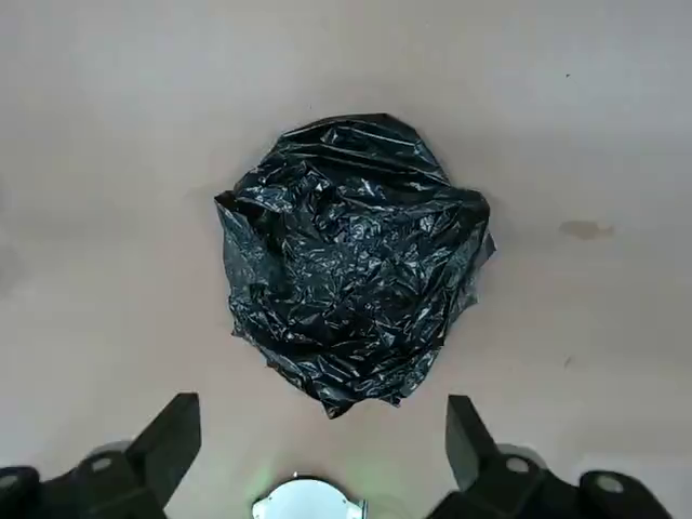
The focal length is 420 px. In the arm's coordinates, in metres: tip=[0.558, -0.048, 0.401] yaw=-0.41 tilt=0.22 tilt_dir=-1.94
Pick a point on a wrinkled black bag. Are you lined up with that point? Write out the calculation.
Wrinkled black bag: at (354, 248)
Spot straight below the gripper: (342, 203)
Offset right in the image ≈ 0.014 m
Offset up in the image ≈ -0.063 m
Image right, in the arm's axes = (cos(yaw), sin(yaw)) = (cos(-0.41), sin(-0.41)) = (0.917, -0.399)
Image up, in the arm's axes = (-sin(yaw), cos(yaw)) = (0.399, 0.917)
Move = offset right × image right + offset up × image up = 0.014 × (0.917, -0.399) + (-0.063) × (0.399, 0.917) = (-0.012, -0.063) m
New position = tip + move = (0.558, -0.048) + (-0.012, -0.063) = (0.546, -0.111) m
Length of the move = √((-0.012)² + (-0.063)²) = 0.064 m
Lined up (within 0.02 m)? 0.064 ≥ 0.02, so no
